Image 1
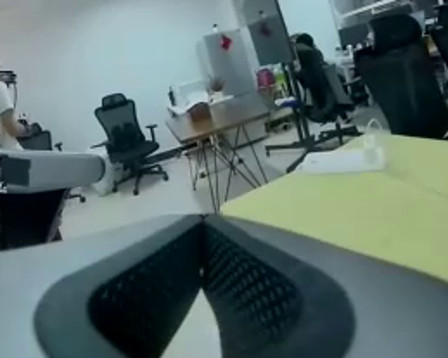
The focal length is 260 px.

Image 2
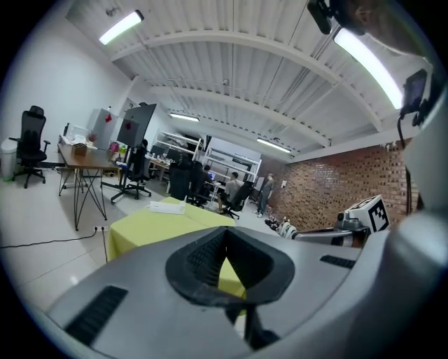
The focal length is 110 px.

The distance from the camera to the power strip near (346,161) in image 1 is two feet.
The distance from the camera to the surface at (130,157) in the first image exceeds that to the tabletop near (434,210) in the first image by eight feet.
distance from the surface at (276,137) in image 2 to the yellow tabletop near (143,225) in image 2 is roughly eleven feet
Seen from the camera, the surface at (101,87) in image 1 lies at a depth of ten feet.
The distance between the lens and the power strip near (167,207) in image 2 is two feet.
